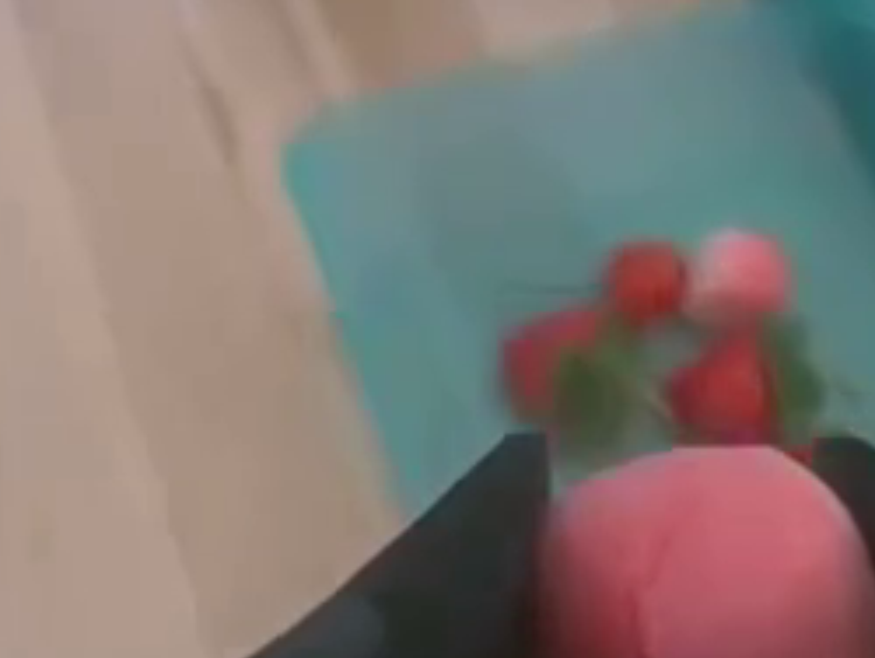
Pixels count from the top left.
the red strawberry near x=565, y=330 camera range: 31cm.
breadth of the pink berry near x=743, y=274: 3cm.
viewer distance to the pink berry near x=743, y=274: 32cm.
